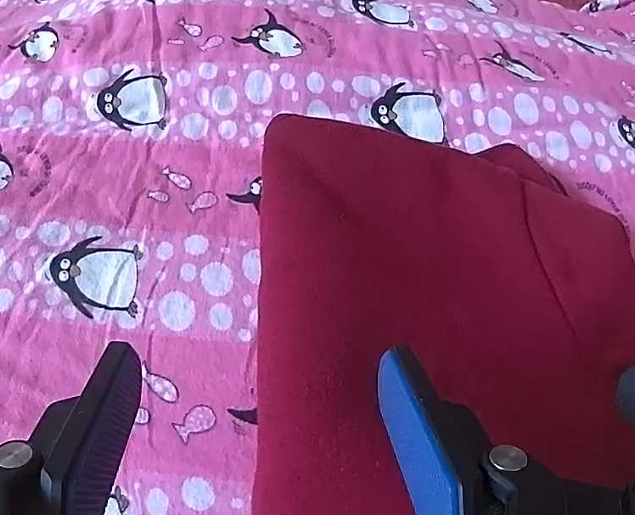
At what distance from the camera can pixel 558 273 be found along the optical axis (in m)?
0.22

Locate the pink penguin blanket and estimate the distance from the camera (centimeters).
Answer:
(10, 204), 27.1 centimeters

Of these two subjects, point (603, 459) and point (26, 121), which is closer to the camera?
point (603, 459)

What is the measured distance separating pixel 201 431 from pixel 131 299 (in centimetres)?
8.2

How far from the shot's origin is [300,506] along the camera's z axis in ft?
0.52

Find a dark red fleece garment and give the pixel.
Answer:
(435, 357)

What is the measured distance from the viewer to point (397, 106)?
0.34 meters

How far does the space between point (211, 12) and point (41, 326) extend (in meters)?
0.27

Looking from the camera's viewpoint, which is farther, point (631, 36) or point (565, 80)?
point (631, 36)

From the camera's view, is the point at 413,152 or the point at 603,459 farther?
the point at 413,152

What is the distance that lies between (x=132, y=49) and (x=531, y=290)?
30.9 centimetres

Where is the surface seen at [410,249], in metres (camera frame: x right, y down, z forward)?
(0.041, -0.004, 0.229)

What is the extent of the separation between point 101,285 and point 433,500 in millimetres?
223

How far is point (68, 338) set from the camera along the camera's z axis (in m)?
0.23

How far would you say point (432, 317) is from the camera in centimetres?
20.6

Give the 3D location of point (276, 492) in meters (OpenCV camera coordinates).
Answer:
(-0.012, 0.079, 0.163)

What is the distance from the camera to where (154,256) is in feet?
0.91

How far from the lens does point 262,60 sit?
1.129ft

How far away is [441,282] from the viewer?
0.22 meters
